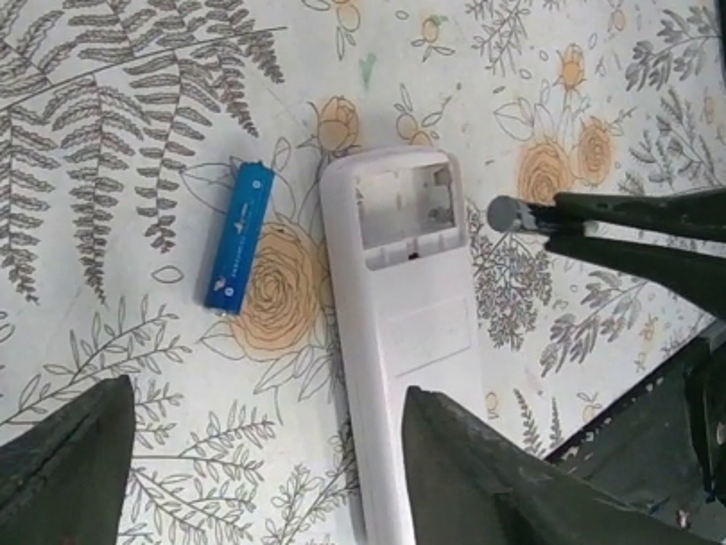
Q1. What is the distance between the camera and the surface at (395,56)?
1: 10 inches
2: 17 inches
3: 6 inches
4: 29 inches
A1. 1: 10 inches

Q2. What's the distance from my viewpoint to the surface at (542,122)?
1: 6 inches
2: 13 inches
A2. 2: 13 inches

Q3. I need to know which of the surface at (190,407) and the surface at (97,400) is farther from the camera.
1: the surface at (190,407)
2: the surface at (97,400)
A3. 1: the surface at (190,407)

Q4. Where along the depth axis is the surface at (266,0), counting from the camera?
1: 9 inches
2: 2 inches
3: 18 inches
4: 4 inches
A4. 1: 9 inches

